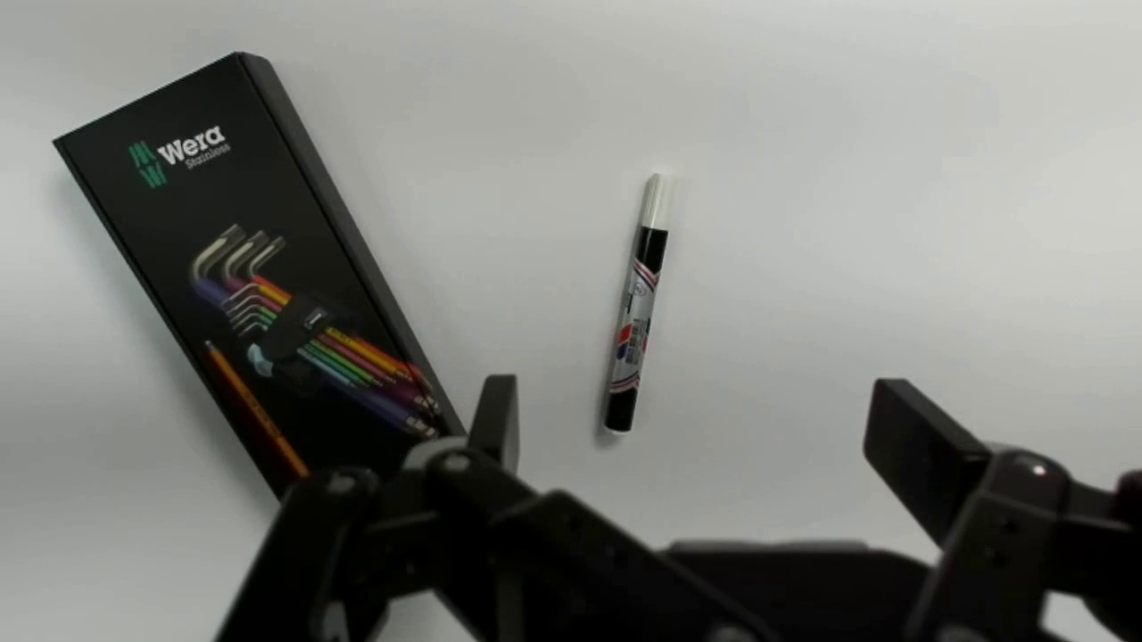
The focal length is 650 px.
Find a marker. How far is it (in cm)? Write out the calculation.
Position in the image: (636, 307)
Endpoints: (613, 432), (663, 176)
Span in the image = √((663 − 613)² + (432 − 176)²) = 261 px
Actual span ≈ 14.5 cm
Depth = focal length × actual span ÷ span in the image = 650 × 14.5 ÷ 261 = 36.1 cm
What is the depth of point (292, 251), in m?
0.312
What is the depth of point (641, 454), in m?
0.389
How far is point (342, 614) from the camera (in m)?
0.087
